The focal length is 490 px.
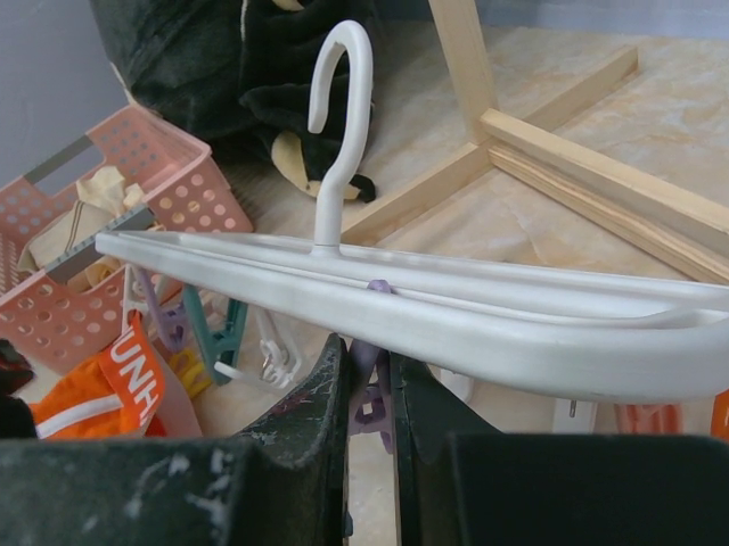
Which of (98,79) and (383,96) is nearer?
(383,96)

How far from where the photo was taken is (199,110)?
1.407ft

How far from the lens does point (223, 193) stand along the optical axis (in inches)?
16.01

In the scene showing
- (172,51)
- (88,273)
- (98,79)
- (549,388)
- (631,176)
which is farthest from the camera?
(98,79)

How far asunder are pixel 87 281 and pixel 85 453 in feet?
1.276

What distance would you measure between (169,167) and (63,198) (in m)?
0.119

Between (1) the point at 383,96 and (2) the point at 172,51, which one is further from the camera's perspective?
(1) the point at 383,96

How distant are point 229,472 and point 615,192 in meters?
0.270

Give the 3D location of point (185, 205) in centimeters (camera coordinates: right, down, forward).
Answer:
(-13.8, -5.3, 39.1)

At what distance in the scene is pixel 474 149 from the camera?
35.5 centimetres

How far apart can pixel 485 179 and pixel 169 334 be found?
9.49 inches

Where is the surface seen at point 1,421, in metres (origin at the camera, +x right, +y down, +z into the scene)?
(-0.125, 0.051, 0.175)

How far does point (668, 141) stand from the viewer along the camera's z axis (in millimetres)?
310

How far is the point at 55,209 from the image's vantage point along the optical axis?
57.6 cm

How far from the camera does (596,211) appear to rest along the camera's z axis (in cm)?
27.7

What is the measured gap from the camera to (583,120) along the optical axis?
36.3 centimetres

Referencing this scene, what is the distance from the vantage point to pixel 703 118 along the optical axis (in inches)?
12.25
